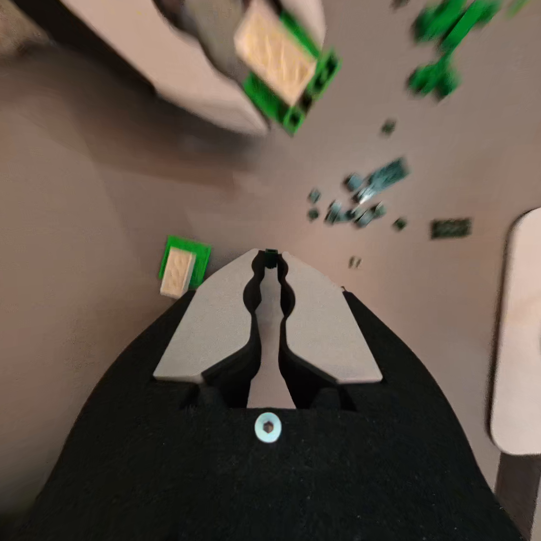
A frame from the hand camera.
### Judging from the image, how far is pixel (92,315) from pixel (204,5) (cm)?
24.3 centimetres

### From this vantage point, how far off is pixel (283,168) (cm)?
That's 17.9 centimetres.

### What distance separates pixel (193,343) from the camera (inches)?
Somewhere near 2.8 inches.

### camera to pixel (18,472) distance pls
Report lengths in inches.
I'd estimate 6.9 inches.

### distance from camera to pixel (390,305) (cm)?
Estimated at 19.7 centimetres.

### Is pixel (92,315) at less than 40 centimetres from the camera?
Yep.

